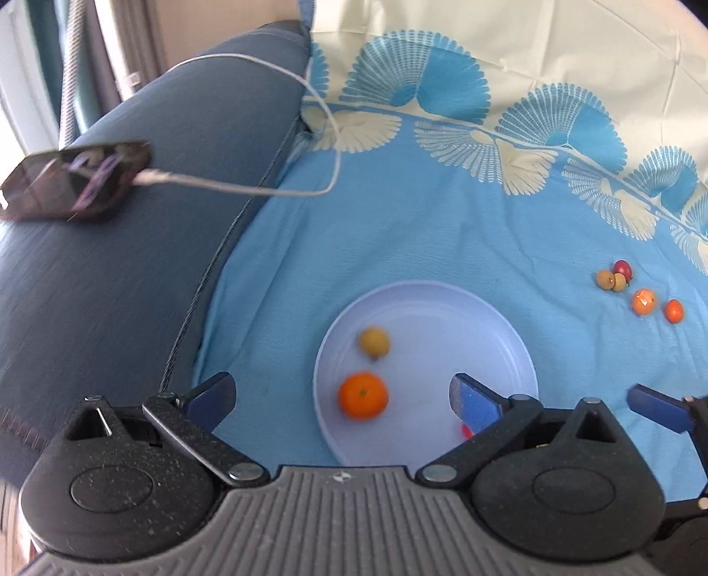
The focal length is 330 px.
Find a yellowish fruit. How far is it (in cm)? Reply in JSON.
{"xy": [374, 341], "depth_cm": 27.0}
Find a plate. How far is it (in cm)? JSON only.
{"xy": [509, 328], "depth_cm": 27.7}
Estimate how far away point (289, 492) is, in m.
0.054
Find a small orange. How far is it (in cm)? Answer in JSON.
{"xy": [363, 395], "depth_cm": 23.1}
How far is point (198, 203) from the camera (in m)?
0.243
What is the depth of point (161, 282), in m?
0.210
